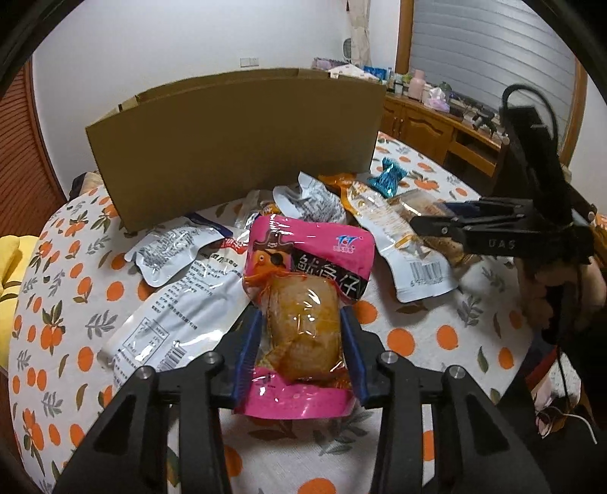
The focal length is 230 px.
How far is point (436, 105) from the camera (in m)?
1.036
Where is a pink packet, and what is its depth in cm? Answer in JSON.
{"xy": [272, 398], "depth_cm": 8.1}
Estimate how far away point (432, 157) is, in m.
1.139
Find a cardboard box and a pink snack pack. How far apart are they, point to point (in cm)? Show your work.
Cardboard box: at (190, 144), depth ≈ 16.7 cm
Pink snack pack: at (338, 252), depth ≈ 12.2 cm
Offset in the image plane ≈ 14.5 cm
Depth offset = 16.7 - 12.2 = 4.5 cm
Total distance = sqrt(offset in the image plane^2 + depth offset^2) = sqrt(14.5^2 + 4.5^2) = 15.2 cm
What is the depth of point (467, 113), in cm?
104.5
